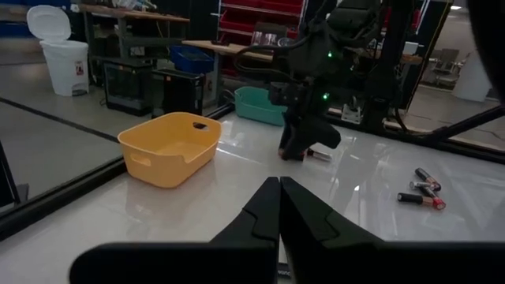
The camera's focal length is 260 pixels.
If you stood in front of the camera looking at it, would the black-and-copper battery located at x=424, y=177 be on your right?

no

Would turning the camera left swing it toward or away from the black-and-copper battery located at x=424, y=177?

away from

